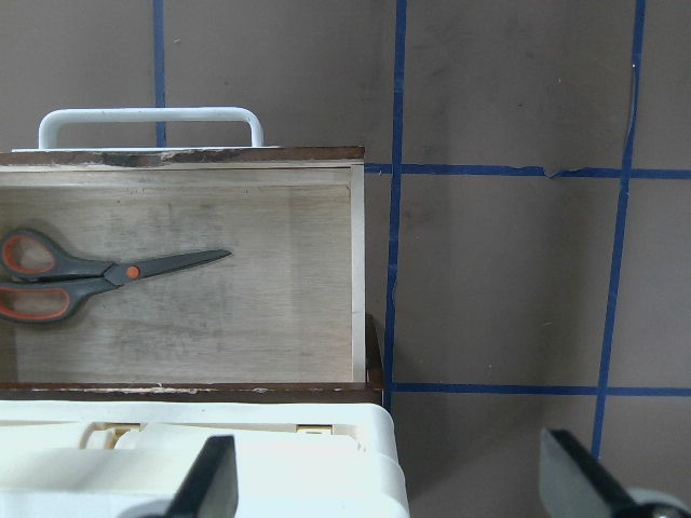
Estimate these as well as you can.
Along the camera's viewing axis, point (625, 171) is 0.51 m out.
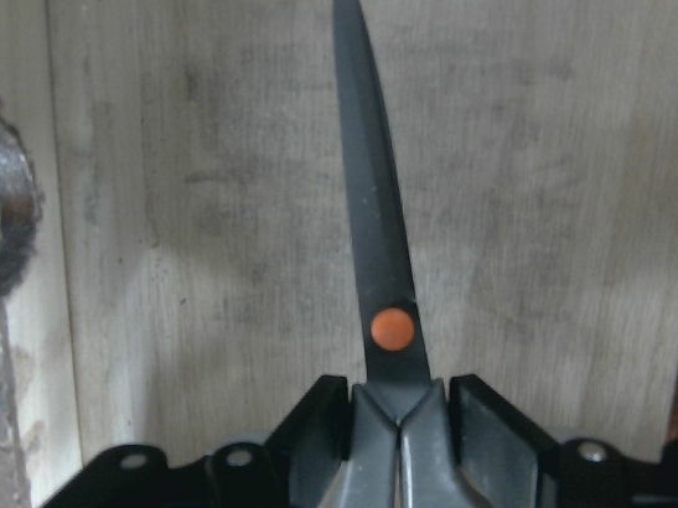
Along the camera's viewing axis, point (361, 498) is 0.13 m out.
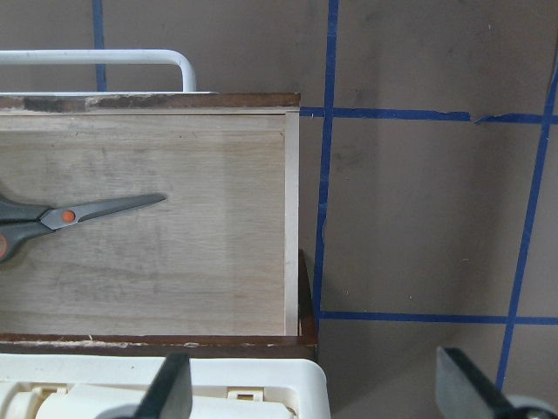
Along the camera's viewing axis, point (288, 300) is 0.31 m out.
